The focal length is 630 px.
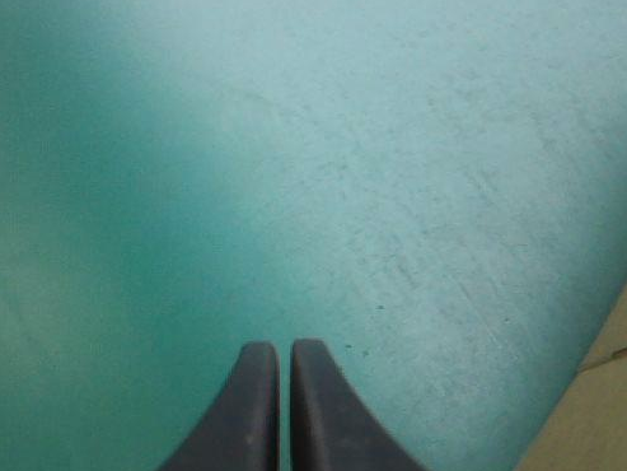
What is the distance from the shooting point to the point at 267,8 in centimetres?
44.7

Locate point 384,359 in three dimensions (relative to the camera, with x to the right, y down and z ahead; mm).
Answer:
(40, 71, 363)

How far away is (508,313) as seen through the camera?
0.36 meters

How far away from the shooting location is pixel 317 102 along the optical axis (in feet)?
1.38

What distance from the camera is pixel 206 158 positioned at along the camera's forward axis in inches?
16.35

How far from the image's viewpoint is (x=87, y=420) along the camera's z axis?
36.8 centimetres

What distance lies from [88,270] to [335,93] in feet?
0.65

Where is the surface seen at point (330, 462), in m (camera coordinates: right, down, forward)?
(0.002, 0.028, 0.078)

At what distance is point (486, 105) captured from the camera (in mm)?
405

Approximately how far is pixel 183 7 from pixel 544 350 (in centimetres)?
33.6

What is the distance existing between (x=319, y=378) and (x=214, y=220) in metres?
0.31

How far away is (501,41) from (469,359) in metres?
0.21

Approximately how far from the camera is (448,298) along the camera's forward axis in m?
0.37

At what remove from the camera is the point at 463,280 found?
37.2cm

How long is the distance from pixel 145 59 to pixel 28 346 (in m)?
0.21

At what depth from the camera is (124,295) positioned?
391mm

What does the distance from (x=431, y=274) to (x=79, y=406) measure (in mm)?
223

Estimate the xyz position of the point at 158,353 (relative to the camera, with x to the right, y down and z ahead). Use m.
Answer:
(-0.094, 0.071, 0.377)
